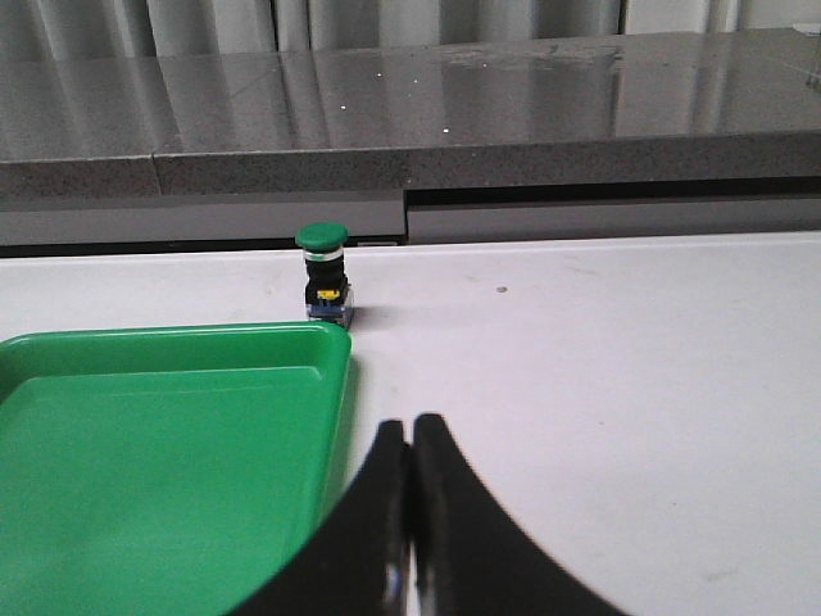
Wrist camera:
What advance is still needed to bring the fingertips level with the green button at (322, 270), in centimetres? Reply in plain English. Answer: The approach-axis offset between the TCP and the green button at (322, 270) is 33.5 cm.
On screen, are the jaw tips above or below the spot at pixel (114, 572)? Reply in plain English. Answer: The jaw tips appear above the spot at pixel (114, 572) in the shot.
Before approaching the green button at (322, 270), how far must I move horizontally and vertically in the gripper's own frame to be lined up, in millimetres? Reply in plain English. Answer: To center the green button at (322, 270) on the tool axis, the gripper moves 66 mm left and 73 mm down.
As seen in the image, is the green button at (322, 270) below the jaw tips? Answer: No.
